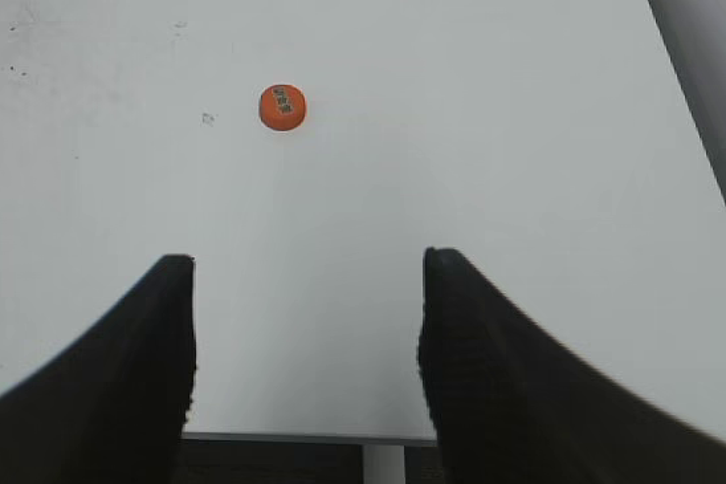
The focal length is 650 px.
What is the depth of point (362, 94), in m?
0.423
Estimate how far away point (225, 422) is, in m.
0.307
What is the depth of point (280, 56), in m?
0.437
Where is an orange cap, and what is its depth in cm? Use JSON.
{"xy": [281, 101], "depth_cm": 40.2}
